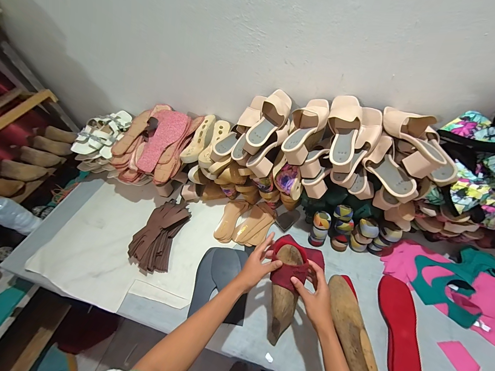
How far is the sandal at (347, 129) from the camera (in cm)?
59.3
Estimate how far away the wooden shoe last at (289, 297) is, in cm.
51.1
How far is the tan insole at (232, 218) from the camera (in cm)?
77.8
